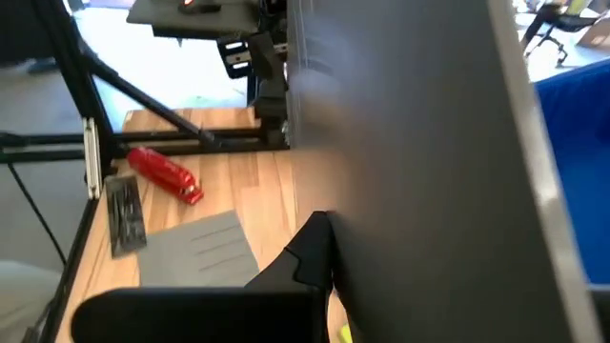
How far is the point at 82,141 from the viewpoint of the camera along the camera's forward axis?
0.65m

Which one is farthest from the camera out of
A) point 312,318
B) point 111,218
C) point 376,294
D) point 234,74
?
point 111,218

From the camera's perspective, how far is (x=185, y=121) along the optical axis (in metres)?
0.68

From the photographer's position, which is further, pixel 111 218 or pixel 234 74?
pixel 111 218

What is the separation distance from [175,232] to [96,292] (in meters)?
0.15

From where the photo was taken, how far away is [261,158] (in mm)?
738

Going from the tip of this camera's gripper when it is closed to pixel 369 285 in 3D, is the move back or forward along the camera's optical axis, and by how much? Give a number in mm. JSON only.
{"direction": "back", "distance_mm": 42}

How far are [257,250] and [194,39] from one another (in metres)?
0.68

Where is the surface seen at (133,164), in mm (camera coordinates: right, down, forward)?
(-362, -16, 649)

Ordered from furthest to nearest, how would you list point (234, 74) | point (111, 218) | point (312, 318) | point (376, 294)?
point (111, 218)
point (234, 74)
point (376, 294)
point (312, 318)

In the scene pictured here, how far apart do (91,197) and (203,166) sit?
8.81 inches

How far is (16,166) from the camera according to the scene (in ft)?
2.12

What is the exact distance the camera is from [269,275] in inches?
2.42

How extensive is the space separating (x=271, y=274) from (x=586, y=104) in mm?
878

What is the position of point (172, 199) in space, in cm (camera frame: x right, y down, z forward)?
(-26.9, 5.7, 62.3)

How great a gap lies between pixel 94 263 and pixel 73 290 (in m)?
0.05

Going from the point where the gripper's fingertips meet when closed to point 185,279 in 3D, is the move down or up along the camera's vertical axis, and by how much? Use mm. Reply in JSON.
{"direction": "down", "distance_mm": 162}

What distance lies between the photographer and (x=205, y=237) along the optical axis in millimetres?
571

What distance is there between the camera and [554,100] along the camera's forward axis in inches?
25.45

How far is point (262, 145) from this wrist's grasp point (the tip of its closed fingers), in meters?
0.66

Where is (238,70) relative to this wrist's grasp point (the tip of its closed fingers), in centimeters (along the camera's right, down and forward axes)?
(-10.0, -15.6, 30.7)

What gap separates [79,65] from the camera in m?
0.53

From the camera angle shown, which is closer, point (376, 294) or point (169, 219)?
point (376, 294)

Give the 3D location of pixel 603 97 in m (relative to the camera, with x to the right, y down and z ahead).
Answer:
(0.640, -0.158, 0.654)

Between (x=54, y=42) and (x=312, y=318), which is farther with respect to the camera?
(x=54, y=42)

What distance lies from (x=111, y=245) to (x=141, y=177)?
164mm

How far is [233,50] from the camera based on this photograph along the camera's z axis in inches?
15.54
